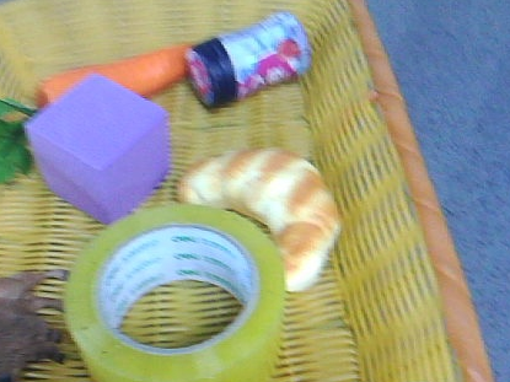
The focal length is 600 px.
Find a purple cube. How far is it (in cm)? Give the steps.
Location: (101, 141)
Edge pixels: (58, 100), (150, 192)
Apparent size = sqrt((150 - 58)^2 + (192 - 100)^2) = 130 px
True size: about 7.8 cm
Distance = focal length * true size / apparent size = 600 * 7.8 / 130 = 36.0 cm
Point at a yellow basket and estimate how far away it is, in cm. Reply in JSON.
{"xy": [387, 321], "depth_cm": 31.0}
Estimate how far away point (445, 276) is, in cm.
28.3
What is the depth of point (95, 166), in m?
0.341
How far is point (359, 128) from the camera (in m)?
0.380
